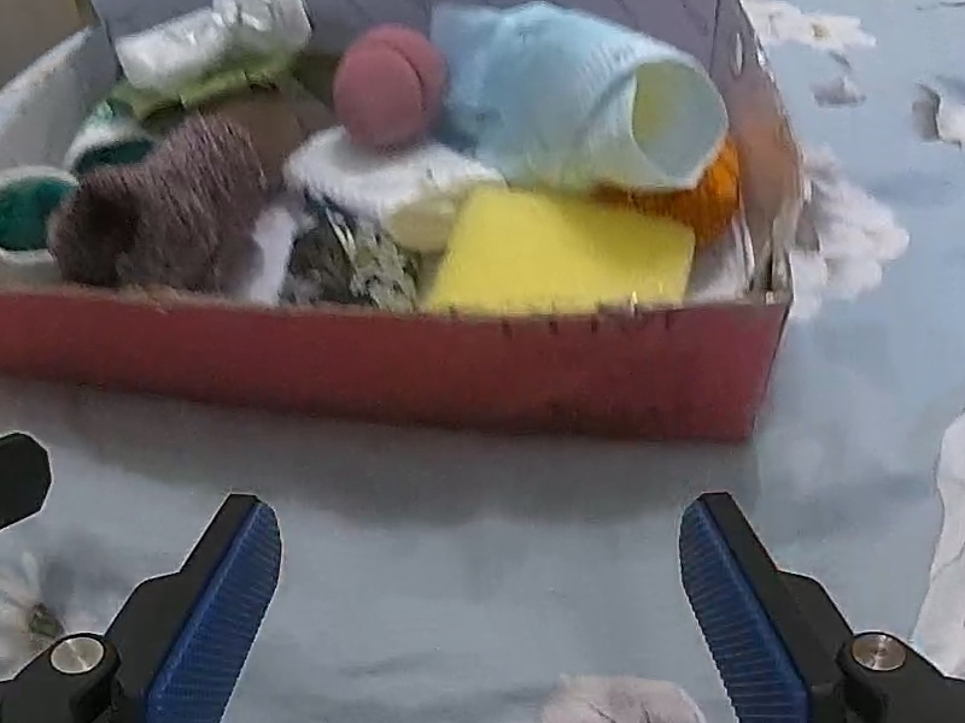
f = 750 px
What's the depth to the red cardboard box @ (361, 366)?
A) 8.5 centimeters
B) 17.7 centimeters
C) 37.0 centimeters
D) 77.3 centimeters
B

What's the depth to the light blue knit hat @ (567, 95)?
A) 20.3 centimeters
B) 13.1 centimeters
A

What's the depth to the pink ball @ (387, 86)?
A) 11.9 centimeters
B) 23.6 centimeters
B

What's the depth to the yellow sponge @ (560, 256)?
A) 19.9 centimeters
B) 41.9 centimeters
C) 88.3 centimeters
A

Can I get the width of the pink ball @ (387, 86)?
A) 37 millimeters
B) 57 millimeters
A

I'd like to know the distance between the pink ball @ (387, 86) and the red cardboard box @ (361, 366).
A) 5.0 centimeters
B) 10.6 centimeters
B

